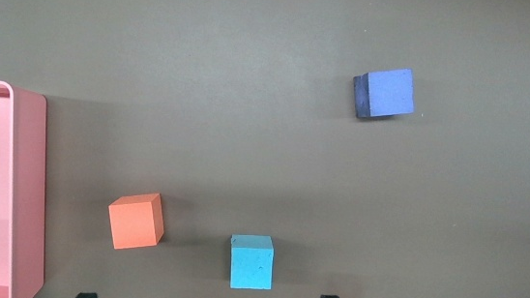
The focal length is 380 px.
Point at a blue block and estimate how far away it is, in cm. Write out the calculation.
Position in the image: (251, 250)
Opposite edges: (251, 288), (252, 235)
Size in pixels = sqrt((252 - 251)**2 + (288 - 235)**2) = 53 px
True size ~ 7.7 cm
Distance from the camera = focal length * true size / size in pixels = 380 * 7.7 / 53 = 55.2 cm
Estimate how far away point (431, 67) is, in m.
0.550
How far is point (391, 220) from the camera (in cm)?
57.6
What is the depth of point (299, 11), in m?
0.541
